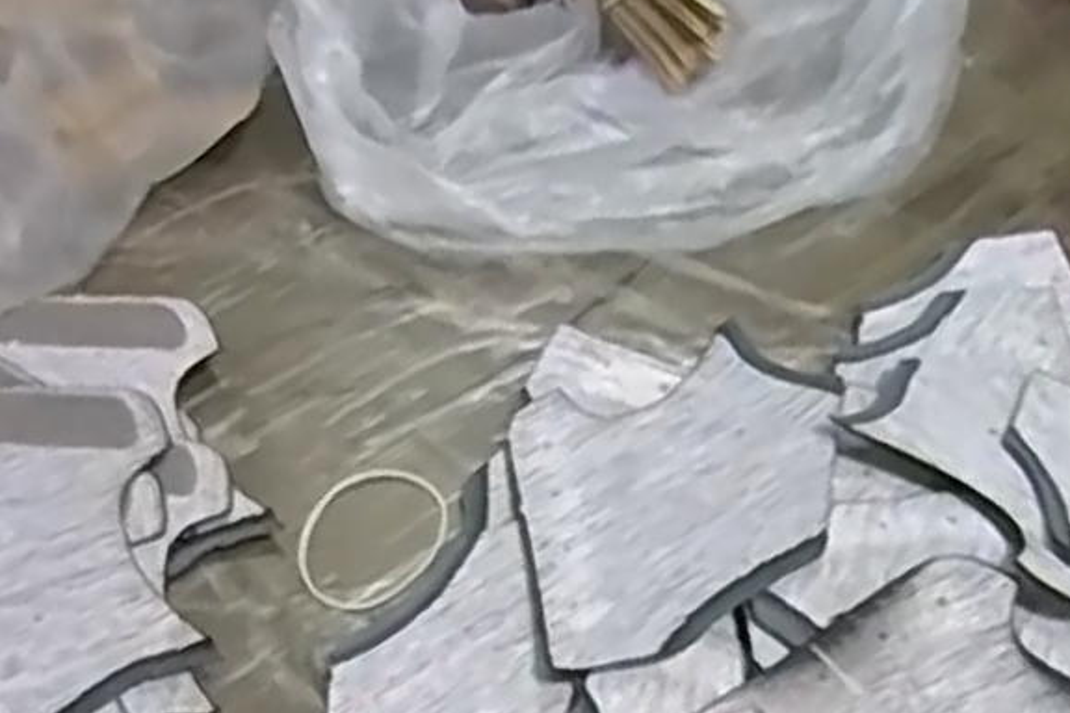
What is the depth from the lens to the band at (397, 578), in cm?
42.2
